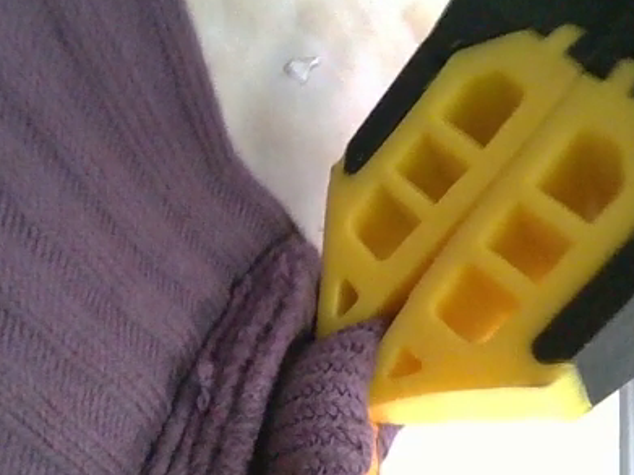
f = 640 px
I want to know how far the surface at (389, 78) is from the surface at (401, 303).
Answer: 12.1 cm.
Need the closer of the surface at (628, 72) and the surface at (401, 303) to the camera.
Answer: The surface at (628, 72).
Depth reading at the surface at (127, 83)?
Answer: 12.3 cm.
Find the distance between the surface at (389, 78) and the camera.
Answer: 20.9 cm.
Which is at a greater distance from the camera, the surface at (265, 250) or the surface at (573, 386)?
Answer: The surface at (265, 250).
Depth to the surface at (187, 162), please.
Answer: 12.8 cm.
